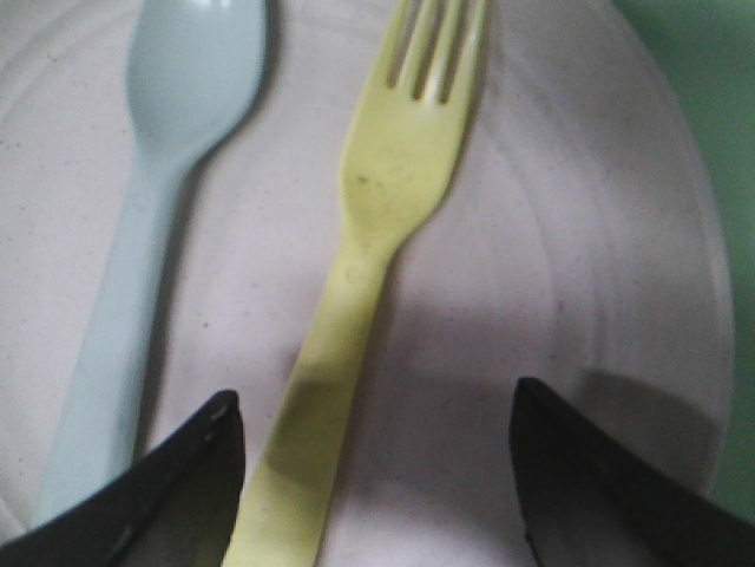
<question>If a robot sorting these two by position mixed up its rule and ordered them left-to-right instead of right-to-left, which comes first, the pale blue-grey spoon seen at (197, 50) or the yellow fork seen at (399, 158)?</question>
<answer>The pale blue-grey spoon.</answer>
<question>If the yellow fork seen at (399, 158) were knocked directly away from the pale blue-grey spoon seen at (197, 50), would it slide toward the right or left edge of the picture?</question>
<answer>Right.</answer>
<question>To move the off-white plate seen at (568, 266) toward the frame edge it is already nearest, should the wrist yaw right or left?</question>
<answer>Left.</answer>
